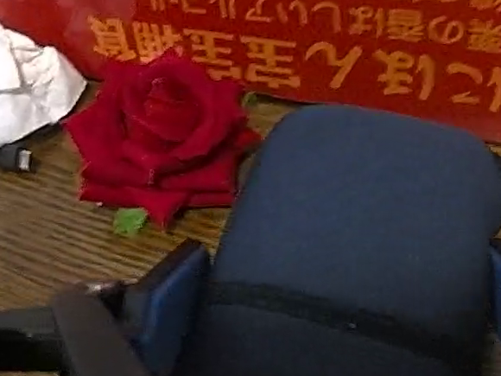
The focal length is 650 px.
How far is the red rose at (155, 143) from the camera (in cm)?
20.2
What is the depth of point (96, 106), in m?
0.20
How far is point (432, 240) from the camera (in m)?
0.13
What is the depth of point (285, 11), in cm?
20.3
